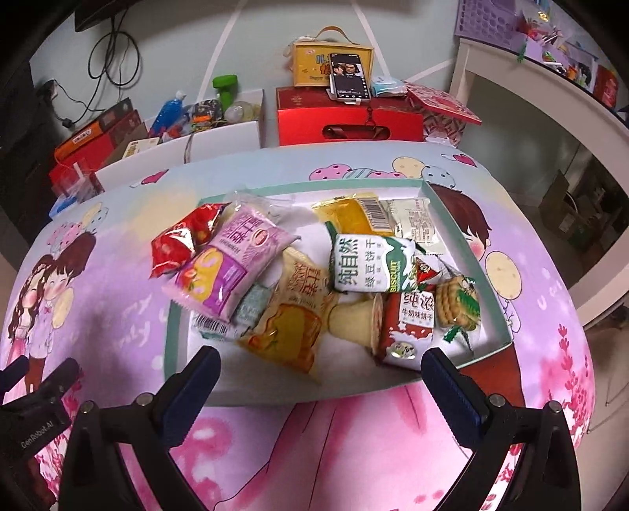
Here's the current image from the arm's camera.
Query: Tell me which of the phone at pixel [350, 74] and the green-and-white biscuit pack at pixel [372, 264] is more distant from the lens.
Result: the phone
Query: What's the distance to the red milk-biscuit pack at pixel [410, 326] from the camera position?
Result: 17.7 centimetres
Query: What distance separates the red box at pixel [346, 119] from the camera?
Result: 42.9 centimetres
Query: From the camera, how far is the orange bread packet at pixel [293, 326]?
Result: 16.4 centimetres
